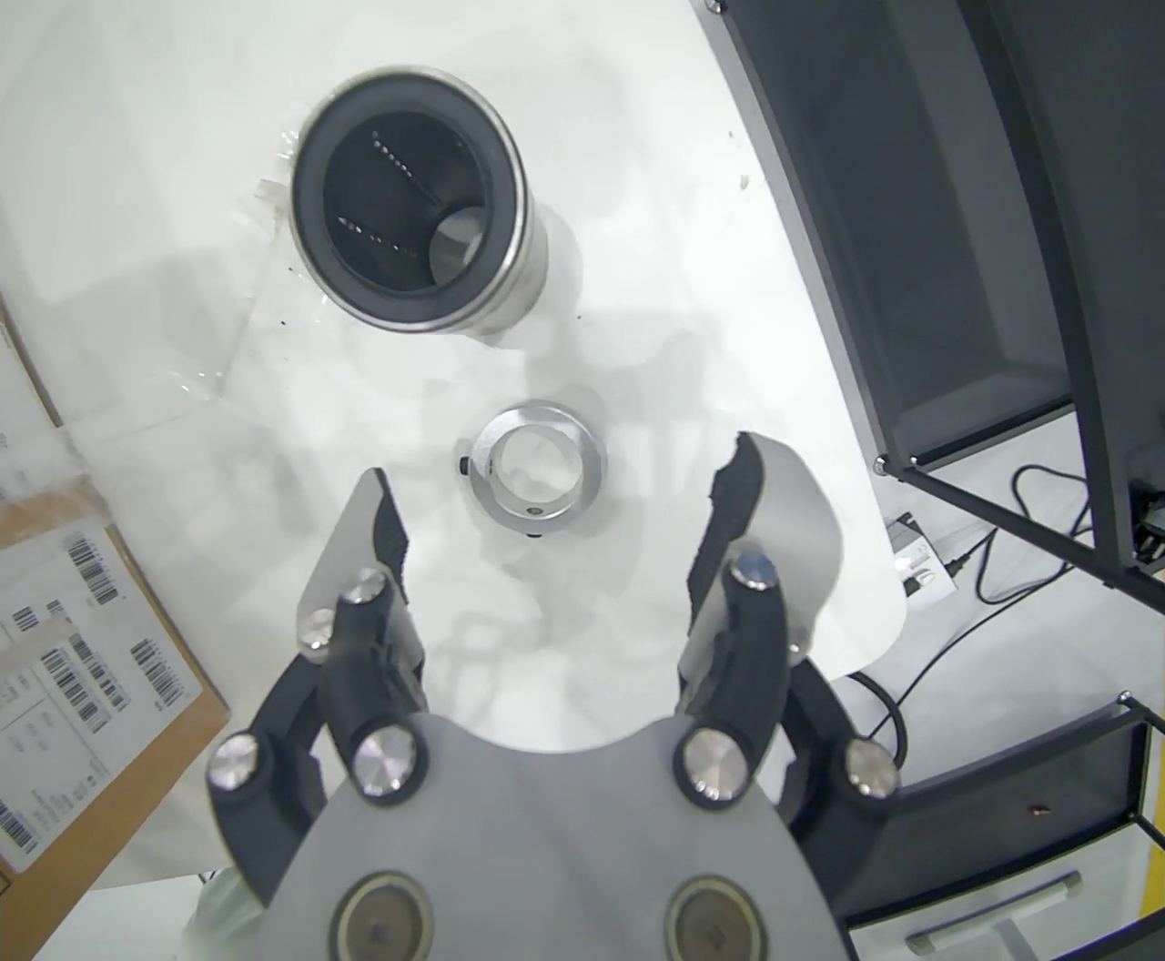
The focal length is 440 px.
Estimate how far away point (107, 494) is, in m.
0.187
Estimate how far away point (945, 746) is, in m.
0.812
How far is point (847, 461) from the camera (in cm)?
16.1
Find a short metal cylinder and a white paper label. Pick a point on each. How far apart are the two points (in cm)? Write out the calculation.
Short metal cylinder: pixel (414, 218), depth ≈ 12.7 cm
White paper label: pixel (95, 699), depth ≈ 16.1 cm
Gap across the image ≈ 22.4 cm
Depth gap = 16.1 − 12.7 = 3.4 cm
Distance = √(gap across the image² + depth gap²) = √(22.4² + 3.4²) = 22.7 cm
